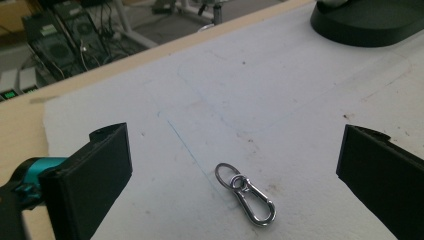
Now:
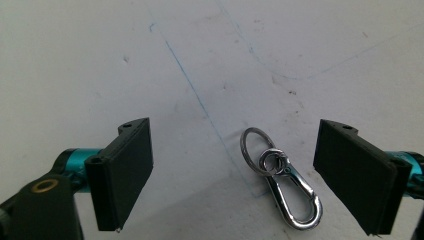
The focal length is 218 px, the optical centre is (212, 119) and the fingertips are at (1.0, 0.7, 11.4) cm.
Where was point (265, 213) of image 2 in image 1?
[239, 219]
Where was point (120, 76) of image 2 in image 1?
[139, 144]
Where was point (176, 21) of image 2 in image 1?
[174, 108]
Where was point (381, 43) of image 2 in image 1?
[306, 104]
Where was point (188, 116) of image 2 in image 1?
[183, 163]
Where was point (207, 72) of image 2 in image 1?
[194, 135]
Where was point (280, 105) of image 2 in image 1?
[243, 149]
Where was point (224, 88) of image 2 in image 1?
[206, 143]
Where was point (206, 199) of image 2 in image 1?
[197, 214]
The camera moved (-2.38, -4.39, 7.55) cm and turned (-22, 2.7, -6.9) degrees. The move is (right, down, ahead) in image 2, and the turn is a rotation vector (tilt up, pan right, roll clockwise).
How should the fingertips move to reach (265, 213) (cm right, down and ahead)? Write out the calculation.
Match in image 1: (239, 219)
Lens distortion: small
Without the rotation = (239, 219) rotated by (22, -2.7, 6.9) degrees = (220, 131)
Disparity in y = 131 - 213 = -82 px
Pixels from centre = 131 - 119 = 12 px
Depth = (focal length · move down - pixels from centre · move ahead) / disparity = (218 · (-4.39) - 12 · 7.55) / (-82) = (-957.02 - 90.6) / (-82) = -1047.62 / (-82) = 12.8 cm
Right of the camera = (x - centre x) · depth / focal length = (265 - 212) · 12.8 / 218 = 3.1 cm
Down from the camera = (y - centre y) · depth / focal length = (213 - 119) · 12.8 / 218 = 5.5 cm
Offset = (right, down, depth) - fingertips = (3.1, 5.5, 12.8) - (1.0, 0.7, 11.4) = (2.1, 4.8, 1.4) cm
Between the fingers? no
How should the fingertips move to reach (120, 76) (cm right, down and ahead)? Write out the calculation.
Match in image 1: (139, 144)
Lens distortion: small
Without the rotation = (139, 144) rotated by (22, -2.7, 6.9) degrees = (127, 48)
Disparity in y = 48 - 76 = -28 px
Pixels from centre = 48 - 119 = -71 px
Depth = (focal length · move down - pixels from centre · move ahead) / disparity = (218 · (-4.39) - (-71) · 7.55) / (-28) = (-957.02 - (-536.05)) / (-28) = -420.97 / (-28) = 15.0 cm
Right of the camera = (x - centre x) · depth / focal length = (120 - 212) · 15.0 / 218 = -6.3 cm
Down from the camera = (y - centre y) · depth / focal length = (76 - 119) · 15.0 / 218 = -3.0 cm
Offset = (right, down, depth) - fingertips = (-6.3, -3.0, 15.0) - (1.0, 0.7, 11.4) = (-7.3, -3.7, 3.6) cm
Between the fingers? no
